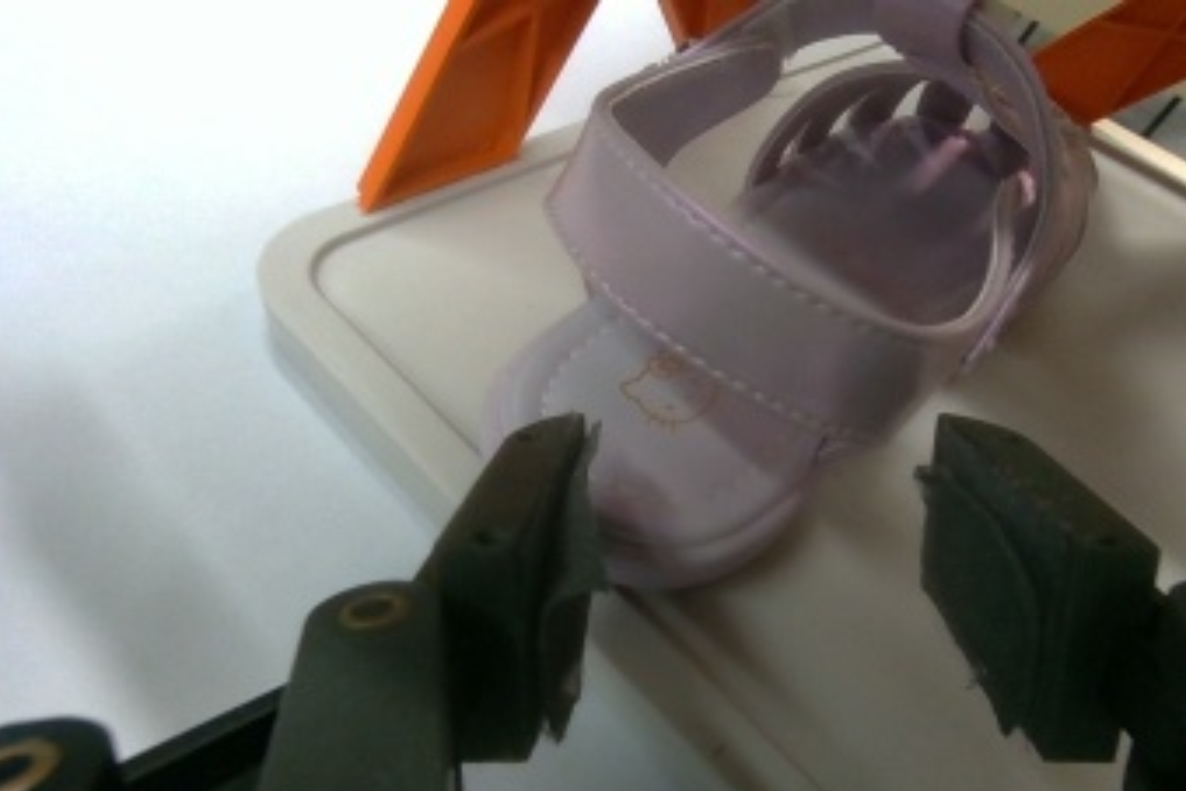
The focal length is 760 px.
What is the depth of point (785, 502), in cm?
12.2
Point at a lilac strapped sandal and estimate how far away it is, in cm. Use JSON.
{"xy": [792, 330], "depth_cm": 9.0}
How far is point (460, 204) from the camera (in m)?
0.173
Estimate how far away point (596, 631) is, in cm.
11.6
